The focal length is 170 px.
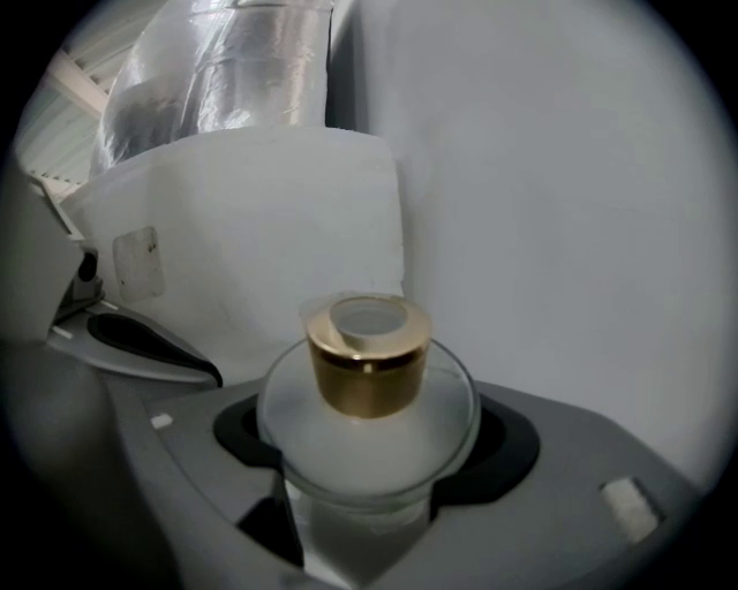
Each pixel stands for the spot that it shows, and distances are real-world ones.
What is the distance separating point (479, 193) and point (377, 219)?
3.47 inches

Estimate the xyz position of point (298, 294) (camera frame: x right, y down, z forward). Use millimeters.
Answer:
(-61, 3, 140)

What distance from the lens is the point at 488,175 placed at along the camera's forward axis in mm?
90

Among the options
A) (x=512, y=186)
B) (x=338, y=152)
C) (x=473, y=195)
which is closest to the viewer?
(x=512, y=186)

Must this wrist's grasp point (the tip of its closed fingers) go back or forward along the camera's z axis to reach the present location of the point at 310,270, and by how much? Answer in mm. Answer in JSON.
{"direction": "forward", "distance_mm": 34}

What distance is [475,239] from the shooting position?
4.38 inches

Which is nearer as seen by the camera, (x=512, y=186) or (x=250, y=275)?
(x=512, y=186)

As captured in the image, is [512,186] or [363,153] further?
[363,153]

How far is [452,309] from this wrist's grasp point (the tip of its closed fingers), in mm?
93

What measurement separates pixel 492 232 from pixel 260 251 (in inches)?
6.64

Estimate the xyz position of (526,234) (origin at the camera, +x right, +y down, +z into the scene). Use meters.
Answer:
(0.091, -0.033, 0.079)

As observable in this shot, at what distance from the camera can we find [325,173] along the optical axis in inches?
5.01

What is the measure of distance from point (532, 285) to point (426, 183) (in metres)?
0.12

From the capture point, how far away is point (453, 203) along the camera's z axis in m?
0.12

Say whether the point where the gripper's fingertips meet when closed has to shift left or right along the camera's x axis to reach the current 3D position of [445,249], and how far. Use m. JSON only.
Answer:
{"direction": "right", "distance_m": 0.069}

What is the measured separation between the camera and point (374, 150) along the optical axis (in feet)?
0.46

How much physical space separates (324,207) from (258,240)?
59mm

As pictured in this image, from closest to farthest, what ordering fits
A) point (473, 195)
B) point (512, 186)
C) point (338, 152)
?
1. point (512, 186)
2. point (473, 195)
3. point (338, 152)

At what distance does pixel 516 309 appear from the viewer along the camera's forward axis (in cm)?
9.3

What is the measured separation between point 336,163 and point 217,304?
0.15 metres

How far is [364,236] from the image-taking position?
0.15m

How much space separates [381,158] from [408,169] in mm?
30

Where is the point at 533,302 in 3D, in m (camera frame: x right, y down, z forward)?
(0.098, 0.007, 0.082)

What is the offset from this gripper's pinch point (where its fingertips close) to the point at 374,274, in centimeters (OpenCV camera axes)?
(1.0, -6.9, 5.9)

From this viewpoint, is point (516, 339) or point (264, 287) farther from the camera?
point (264, 287)

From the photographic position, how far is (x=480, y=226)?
0.11m

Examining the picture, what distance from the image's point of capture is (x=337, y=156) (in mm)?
127
